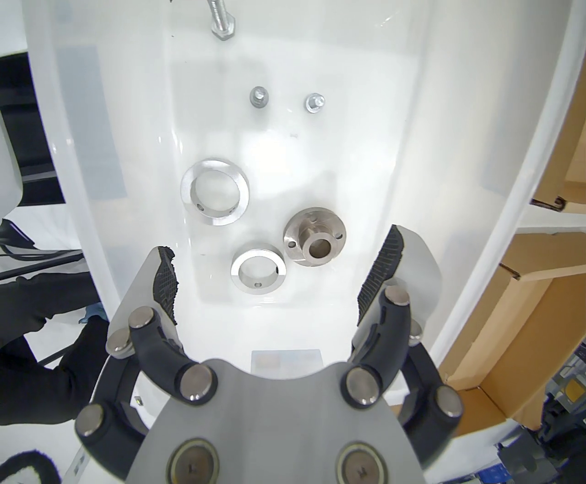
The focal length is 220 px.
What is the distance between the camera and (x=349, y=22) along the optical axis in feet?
0.438

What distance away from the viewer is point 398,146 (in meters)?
0.171

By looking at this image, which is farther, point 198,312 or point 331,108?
point 198,312

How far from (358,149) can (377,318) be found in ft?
0.449

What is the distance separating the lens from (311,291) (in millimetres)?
233

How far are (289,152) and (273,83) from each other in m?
0.047

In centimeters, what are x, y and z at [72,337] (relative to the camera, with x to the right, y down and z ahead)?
(-109.8, 55.5, 110.3)

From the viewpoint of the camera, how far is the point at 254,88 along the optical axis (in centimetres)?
14.4

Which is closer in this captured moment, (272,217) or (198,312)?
(272,217)

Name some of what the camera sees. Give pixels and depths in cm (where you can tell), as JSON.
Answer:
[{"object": "white bench", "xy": [366, 136], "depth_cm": 16.7}, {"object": "pale rectangular label", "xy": [286, 361]}, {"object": "flanged grey metal hub", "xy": [316, 243], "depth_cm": 18.3}, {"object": "small silver metal ring", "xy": [257, 269]}]

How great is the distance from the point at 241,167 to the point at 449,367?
0.286 meters

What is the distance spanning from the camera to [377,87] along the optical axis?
0.152m

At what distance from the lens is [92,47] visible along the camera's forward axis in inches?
5.08

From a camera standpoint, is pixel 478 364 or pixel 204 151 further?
pixel 478 364

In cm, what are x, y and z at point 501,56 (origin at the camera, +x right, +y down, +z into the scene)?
(16.9, -13.3, 14.3)

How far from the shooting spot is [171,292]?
0.103 meters

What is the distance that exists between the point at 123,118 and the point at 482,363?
0.566 meters

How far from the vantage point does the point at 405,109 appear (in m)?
0.159
